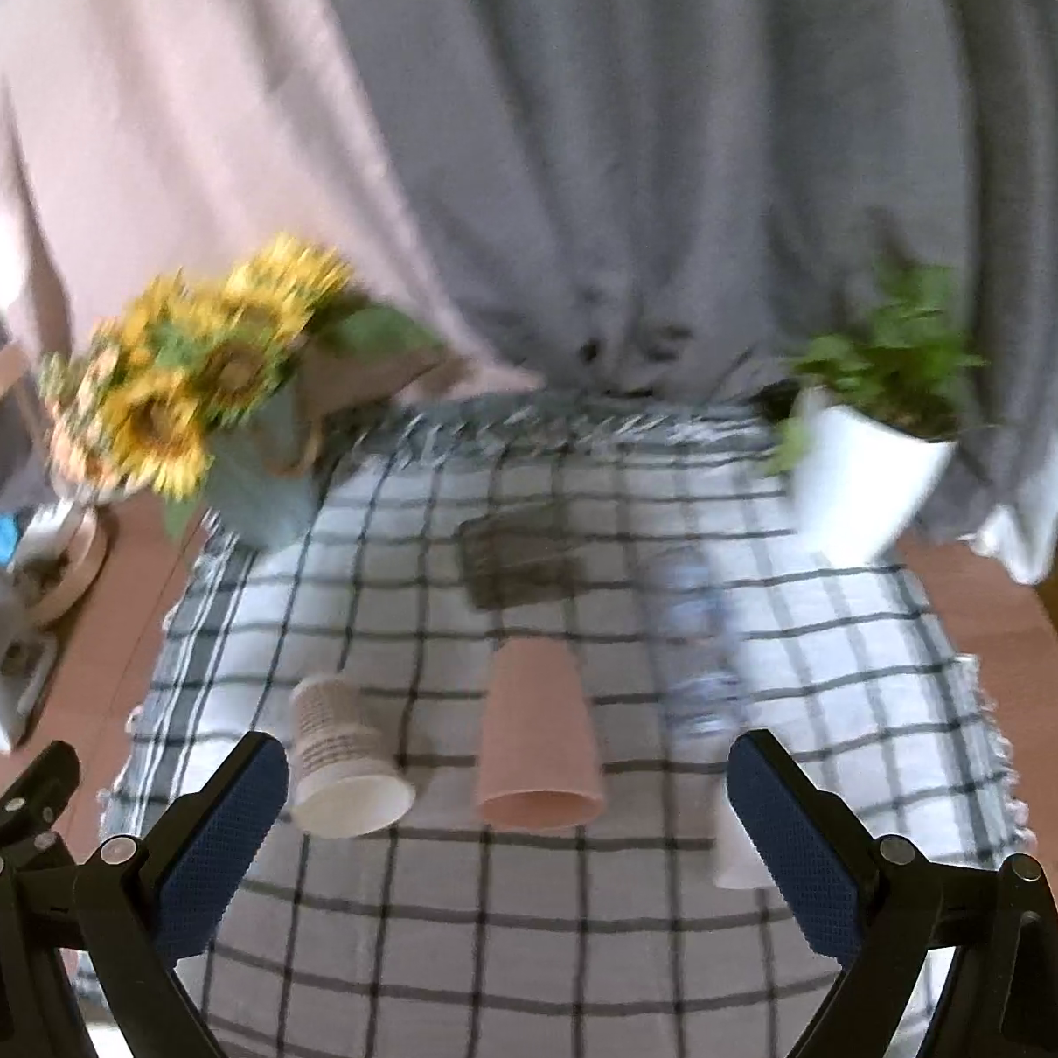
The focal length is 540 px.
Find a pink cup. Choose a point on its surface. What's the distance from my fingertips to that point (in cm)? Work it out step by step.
Where the fingertips would meet: pixel (508, 727), depth ≈ 12.9 cm
Pink cup: pixel (539, 755), depth ≈ 27.7 cm
Ahead = object depth - fingertip depth = 27.7 - 12.9 = 14.8 cm
Right of the fingertips ≈ 1.8 cm
Down from the fingertips ≈ 5.8 cm
Straight-line distance = √(ahead² + right² + down²) = √(14.8² + 1.8² + 5.8²) = 16.0 cm
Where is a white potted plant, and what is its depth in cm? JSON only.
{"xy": [870, 435], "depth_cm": 31.9}
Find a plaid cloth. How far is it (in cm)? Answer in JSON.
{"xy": [437, 964], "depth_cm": 25.6}
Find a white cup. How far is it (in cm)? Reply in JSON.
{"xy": [350, 790], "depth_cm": 28.3}
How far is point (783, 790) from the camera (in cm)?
8.1
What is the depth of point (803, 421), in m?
0.356
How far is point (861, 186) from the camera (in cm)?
28.2
